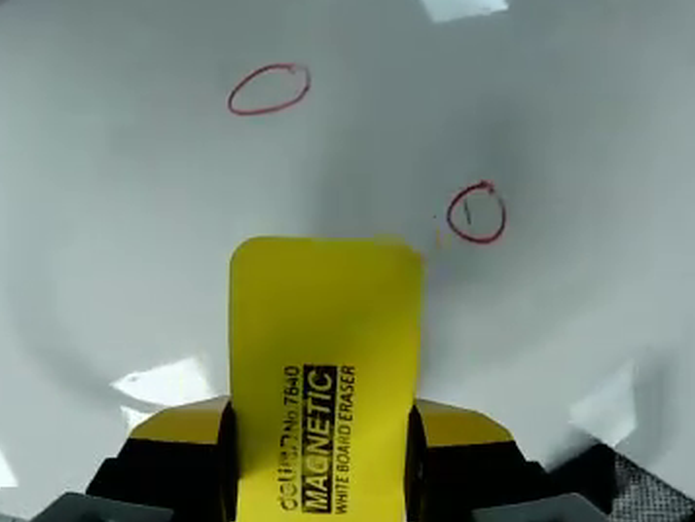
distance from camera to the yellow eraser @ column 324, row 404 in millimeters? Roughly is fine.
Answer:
Looks like 91 millimeters.
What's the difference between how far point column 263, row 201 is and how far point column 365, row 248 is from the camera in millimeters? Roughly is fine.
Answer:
Something like 85 millimeters.
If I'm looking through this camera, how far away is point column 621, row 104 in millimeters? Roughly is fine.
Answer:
Approximately 197 millimeters.
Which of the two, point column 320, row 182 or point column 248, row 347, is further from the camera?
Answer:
Farther: point column 320, row 182
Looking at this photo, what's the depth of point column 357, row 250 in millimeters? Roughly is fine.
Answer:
94 millimeters, roughly.
